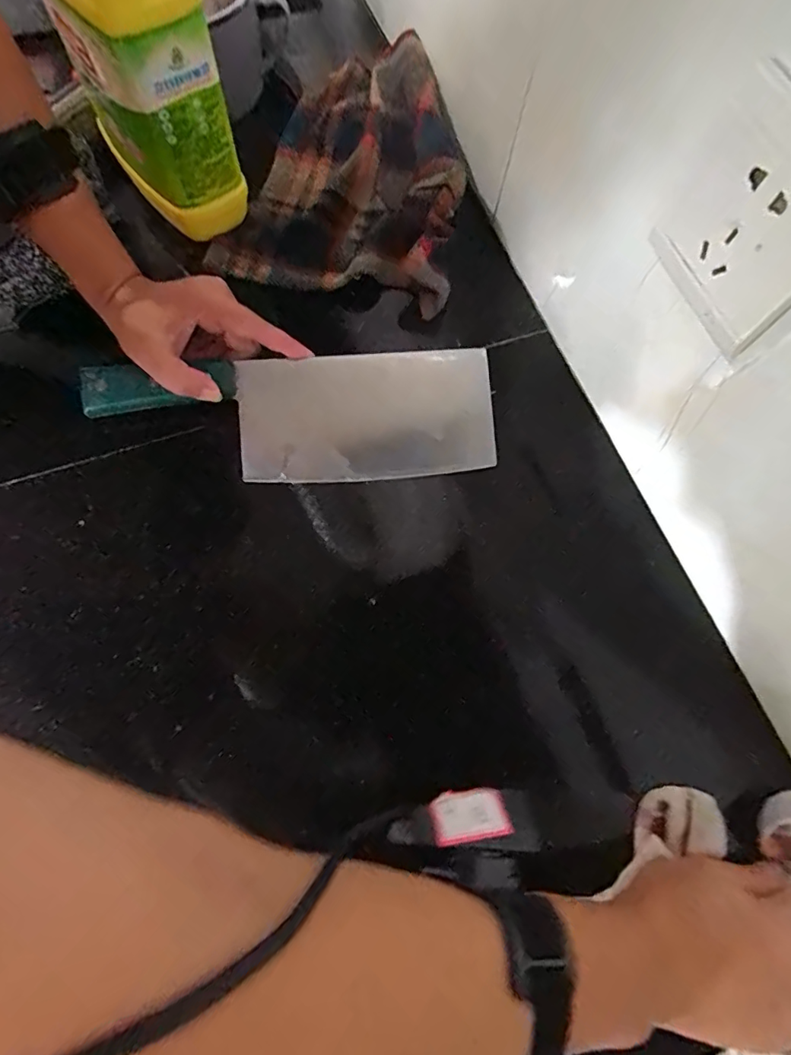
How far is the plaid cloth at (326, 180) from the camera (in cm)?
44.7
